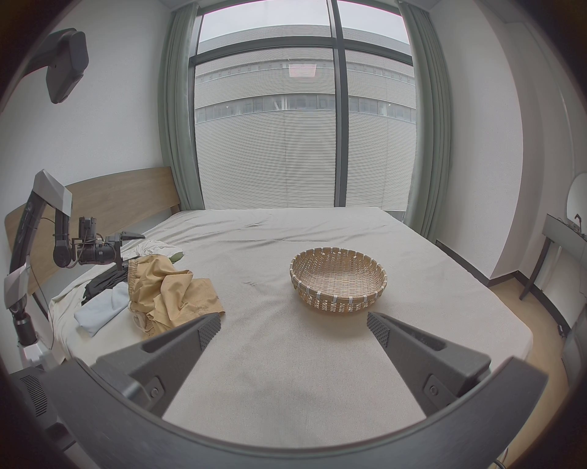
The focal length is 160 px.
Not the pixel distance, the real one: how far is the spot at [230, 314] from the spot at [286, 298]? (Unit: cm) From the spot at [230, 314] to the spot at [286, 298] it is 16.1 centimetres.
Tell me how far it is between the spot at [263, 140] and the spot at [416, 140]. (Unit: cm) The spot at [263, 140] and the spot at [416, 140] sit about 141.1 centimetres from each other.
From the camera's point of view, is the spot at [263, 140] or the spot at [421, 296] farther away? Comparing how far the spot at [421, 296] and the spot at [263, 140] are from the camera, the farther is the spot at [263, 140].
How far from the camera would you say the spot at [389, 209] is? (Unit: cm) The spot at [389, 209] is at a depth of 140.6 centimetres.
distance camera the spot at [230, 314]
(Unit: cm) The estimated depth of the spot at [230, 314] from the camera is 38.2 centimetres.
Which would the camera see as farther away: the spot at [286, 298] or the spot at [416, 140]? Of the spot at [286, 298] and the spot at [416, 140], the one with the larger depth is the spot at [416, 140].
